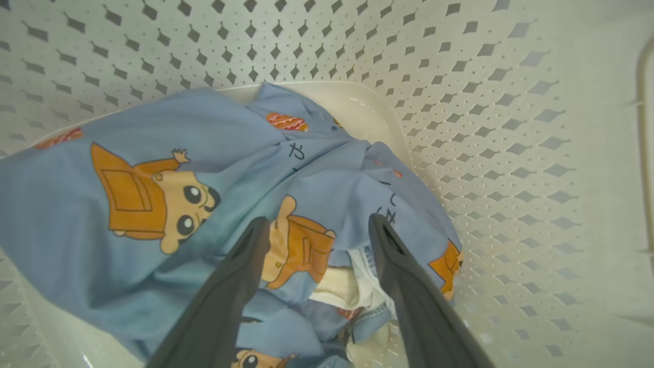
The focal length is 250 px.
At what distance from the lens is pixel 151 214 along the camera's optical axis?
0.102m

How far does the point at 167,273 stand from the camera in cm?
10.7

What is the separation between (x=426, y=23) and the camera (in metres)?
0.112

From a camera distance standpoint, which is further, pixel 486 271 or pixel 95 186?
pixel 486 271

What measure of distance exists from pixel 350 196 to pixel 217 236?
6.1 cm

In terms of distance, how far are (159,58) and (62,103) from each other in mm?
47

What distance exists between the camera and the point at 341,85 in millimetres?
161

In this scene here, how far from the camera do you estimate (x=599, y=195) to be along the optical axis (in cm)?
9.6

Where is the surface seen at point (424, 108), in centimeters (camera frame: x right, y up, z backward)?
(6.0, 4.2, -15.3)

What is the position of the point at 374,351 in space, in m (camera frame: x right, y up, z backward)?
(0.031, -0.108, -0.153)

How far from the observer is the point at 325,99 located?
0.164 m

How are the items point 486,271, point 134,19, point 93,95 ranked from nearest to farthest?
1. point 134,19
2. point 93,95
3. point 486,271

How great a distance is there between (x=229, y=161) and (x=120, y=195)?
44 mm

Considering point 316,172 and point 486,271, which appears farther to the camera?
point 486,271

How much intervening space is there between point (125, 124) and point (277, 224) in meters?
0.078

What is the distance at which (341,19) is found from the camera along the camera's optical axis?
0.111 metres

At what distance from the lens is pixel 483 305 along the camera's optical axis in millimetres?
146

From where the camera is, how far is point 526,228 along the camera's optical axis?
0.406 feet

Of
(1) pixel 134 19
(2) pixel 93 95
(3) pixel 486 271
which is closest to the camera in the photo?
(1) pixel 134 19

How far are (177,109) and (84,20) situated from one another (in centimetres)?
4.5

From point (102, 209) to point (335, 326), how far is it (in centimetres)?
13.1

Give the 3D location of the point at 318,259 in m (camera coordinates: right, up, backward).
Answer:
(-0.003, -0.035, -0.108)
